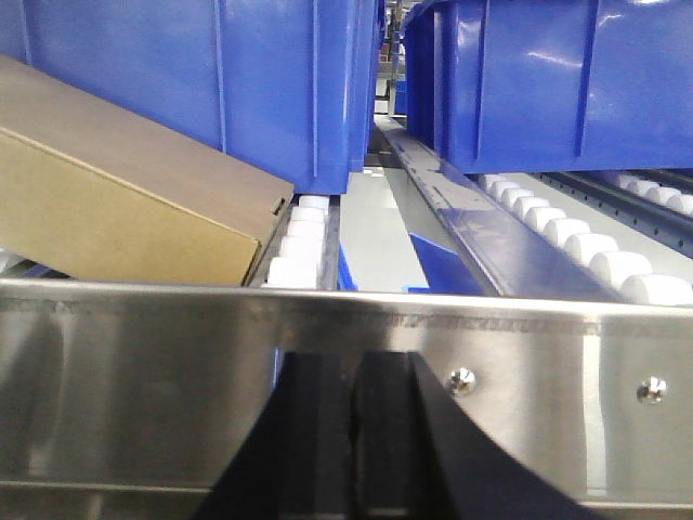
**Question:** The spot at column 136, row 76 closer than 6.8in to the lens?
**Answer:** nope

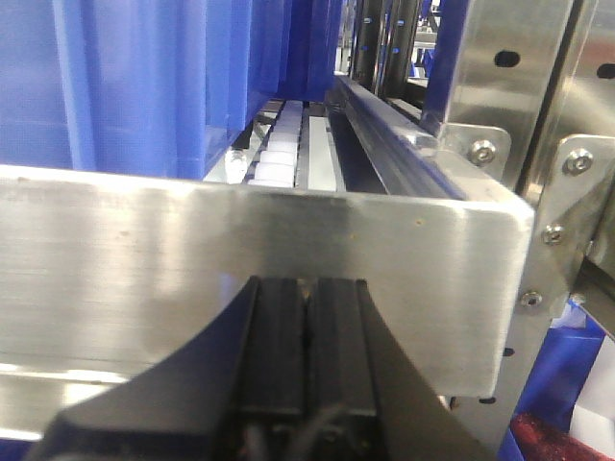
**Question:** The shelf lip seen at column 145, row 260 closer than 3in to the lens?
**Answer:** nope

